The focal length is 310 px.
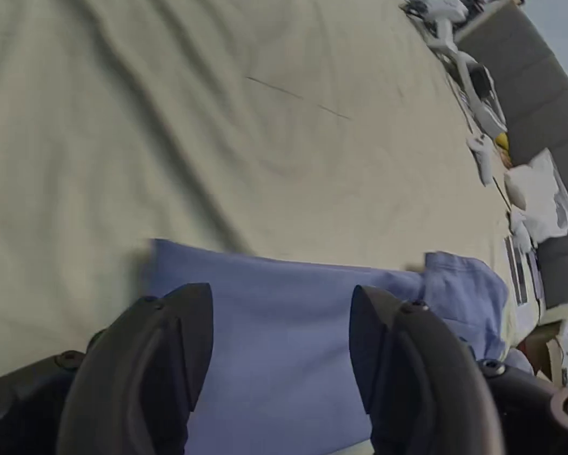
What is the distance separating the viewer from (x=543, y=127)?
73.8 centimetres

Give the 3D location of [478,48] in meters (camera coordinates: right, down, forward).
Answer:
(0.808, -0.682, 0.929)

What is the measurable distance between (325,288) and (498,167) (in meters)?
0.814

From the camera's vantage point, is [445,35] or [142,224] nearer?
[142,224]

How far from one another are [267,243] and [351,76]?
295 mm

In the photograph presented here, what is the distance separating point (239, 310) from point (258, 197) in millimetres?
91

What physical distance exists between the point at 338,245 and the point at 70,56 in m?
0.279

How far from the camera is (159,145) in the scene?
201 millimetres

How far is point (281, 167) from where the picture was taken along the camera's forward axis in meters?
0.266

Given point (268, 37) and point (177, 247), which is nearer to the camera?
point (177, 247)

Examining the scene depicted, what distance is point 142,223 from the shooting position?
18.4 cm

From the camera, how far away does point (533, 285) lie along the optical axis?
664 millimetres

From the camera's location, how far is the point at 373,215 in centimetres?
32.3

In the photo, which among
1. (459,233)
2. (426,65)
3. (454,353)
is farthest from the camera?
(426,65)

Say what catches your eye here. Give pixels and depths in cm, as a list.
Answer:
- blue short-sleeved cotton shirt (288, 358): 20.8 cm

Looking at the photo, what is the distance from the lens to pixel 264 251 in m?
0.231

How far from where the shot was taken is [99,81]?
18.3cm

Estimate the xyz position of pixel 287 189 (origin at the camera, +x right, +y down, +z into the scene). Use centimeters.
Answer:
(0.3, -3.3, 26.2)
